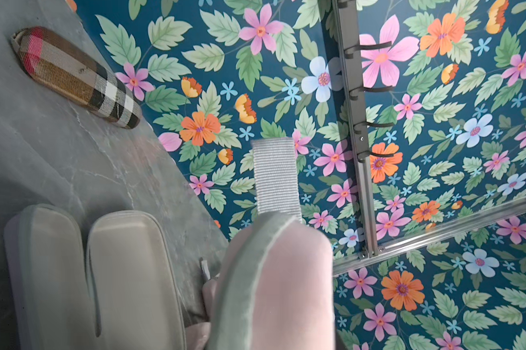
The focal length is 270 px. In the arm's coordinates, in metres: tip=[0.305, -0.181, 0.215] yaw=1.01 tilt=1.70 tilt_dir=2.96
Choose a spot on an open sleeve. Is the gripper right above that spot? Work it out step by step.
Open sleeve: pixel (94, 289)
Going straight down, the gripper lands: left of the picture
Gap right in the picture ≈ 0.002 m
Gap up in the picture ≈ 0.172 m
Picture right, in the arm's axes = (cos(yaw), sin(yaw)) = (cos(1.01), sin(1.01)) = (0.532, 0.847)
Picture up, in the arm's axes = (-sin(yaw), cos(yaw)) = (-0.847, 0.532)
Move = gap right × picture right + gap up × picture up = 0.002 × (0.532, 0.847) + 0.172 × (-0.847, 0.532) = (-0.145, 0.093) m
Target = tip + move = (0.305, -0.181) + (-0.145, 0.093) = (0.160, -0.088) m
Distance to move = √((-0.145)² + 0.093²) = 0.172 m
Lined up (within 0.02 m)? 0.172 ≥ 0.02, so no
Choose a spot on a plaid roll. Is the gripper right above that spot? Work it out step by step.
Plaid roll: pixel (74, 77)
Going straight down, the gripper lands: left of the picture
Gap right in the picture ≈ -0.205 m (measured parallel to the ground, though from here the point appears right of the landing spot)
Gap up in the picture ≈ 0.206 m
Picture right, in the arm's axes = (cos(yaw), sin(yaw)) = (cos(1.01), sin(1.01)) = (0.532, 0.847)
Picture up, in the arm's axes = (-sin(yaw), cos(yaw)) = (-0.847, 0.532)
Move = gap right × picture right + gap up × picture up = -0.205 × (0.532, 0.847) + 0.206 × (-0.847, 0.532) = (-0.284, -0.064) m
Target = tip + move = (0.305, -0.181) + (-0.284, -0.064) = (0.021, -0.245) m
Distance to move = √((-0.284)² + (-0.064)²) = 0.291 m
Lined up (within 0.02 m)? 0.291 ≥ 0.02, so no
